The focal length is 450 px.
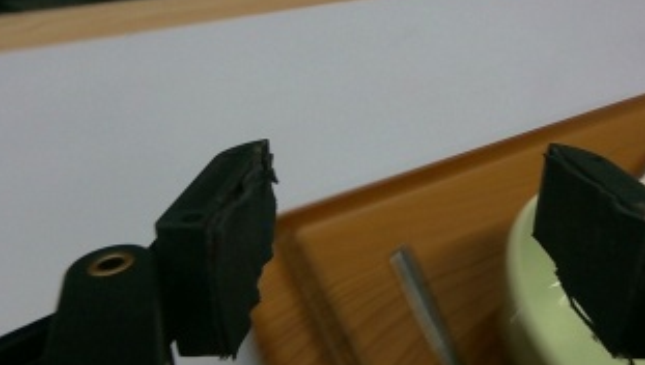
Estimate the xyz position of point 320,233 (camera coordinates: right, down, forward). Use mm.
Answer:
(-1, 28, 253)

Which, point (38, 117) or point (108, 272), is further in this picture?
point (38, 117)

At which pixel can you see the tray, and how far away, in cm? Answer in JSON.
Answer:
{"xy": [393, 212], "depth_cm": 26.3}

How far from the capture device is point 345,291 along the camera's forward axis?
9.05 inches

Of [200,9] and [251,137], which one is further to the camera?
[200,9]

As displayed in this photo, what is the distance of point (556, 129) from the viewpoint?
1.014ft

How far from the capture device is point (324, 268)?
0.783 feet

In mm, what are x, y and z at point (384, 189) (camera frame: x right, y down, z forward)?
(38, 4, 268)

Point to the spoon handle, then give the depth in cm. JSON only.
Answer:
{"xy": [428, 316], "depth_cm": 22.2}

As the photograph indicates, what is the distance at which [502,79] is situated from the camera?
1.191ft

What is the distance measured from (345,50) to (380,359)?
0.846 feet

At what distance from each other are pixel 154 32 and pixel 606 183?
0.381 m

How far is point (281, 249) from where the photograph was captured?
24.5 centimetres

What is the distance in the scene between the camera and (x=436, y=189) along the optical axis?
0.905 feet

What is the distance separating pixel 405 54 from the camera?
0.378 m

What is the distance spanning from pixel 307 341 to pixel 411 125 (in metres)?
0.172

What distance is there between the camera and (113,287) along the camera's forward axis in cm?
6.7

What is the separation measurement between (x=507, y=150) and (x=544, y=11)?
9.66 inches

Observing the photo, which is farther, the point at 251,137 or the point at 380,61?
the point at 380,61
